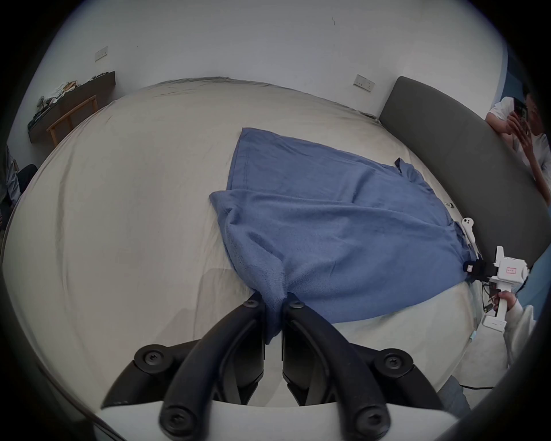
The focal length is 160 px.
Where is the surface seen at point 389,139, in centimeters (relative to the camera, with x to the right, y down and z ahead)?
(64.0, -45.8, 69.7)

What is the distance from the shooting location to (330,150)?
35.2 centimetres

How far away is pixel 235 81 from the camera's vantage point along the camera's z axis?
0.78 m

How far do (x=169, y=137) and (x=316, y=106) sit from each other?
2.392ft

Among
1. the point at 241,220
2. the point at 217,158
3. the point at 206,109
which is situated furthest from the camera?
the point at 206,109

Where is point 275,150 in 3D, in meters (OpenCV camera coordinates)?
(-0.001, -0.141, 0.302)

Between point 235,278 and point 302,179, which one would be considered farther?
point 302,179

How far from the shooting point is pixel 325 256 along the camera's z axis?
0.554 feet

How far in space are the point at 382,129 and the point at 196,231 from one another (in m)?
1.28

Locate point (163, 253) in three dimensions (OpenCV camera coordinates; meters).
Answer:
(-0.119, 0.034, 0.144)

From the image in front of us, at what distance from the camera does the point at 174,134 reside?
0.927ft

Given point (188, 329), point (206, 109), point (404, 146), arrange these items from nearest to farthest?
point (188, 329)
point (206, 109)
point (404, 146)

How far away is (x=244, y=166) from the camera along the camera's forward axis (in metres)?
0.25

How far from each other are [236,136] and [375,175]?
0.33m

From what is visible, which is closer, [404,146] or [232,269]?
[232,269]

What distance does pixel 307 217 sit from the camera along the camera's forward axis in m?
0.21

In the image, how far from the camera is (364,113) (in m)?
1.04

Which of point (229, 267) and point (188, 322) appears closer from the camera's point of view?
point (188, 322)

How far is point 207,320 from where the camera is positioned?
120 mm

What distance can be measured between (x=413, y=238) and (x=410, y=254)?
4.5 centimetres

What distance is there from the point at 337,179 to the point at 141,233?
318 mm

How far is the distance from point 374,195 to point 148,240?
1.225 feet

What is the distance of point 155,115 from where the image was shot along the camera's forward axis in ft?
1.13
